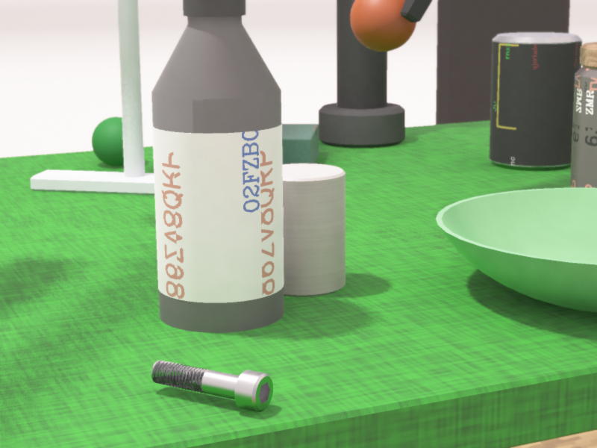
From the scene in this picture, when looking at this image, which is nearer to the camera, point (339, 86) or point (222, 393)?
point (222, 393)

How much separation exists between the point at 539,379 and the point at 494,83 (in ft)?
1.714

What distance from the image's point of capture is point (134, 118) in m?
0.890

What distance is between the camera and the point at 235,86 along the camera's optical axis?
54.3 cm

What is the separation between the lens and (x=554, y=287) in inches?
22.10

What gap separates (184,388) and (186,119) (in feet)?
0.434

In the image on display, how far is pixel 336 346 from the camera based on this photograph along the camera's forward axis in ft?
1.781

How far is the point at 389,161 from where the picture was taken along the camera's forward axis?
103.0 cm

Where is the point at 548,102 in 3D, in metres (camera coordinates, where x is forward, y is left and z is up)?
(0.961, -0.205, 0.099)

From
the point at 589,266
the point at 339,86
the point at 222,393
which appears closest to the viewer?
the point at 222,393

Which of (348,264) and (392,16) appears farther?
(392,16)

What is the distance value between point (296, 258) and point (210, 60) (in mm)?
125

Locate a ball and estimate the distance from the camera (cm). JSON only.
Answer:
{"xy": [109, 141], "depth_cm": 99.5}

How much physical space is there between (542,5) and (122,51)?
81.73 inches

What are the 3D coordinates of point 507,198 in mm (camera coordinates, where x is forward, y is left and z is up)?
(698, -124, 15)

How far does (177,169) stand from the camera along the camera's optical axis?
1.811 ft

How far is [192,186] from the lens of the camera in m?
0.550

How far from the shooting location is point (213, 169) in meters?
0.547
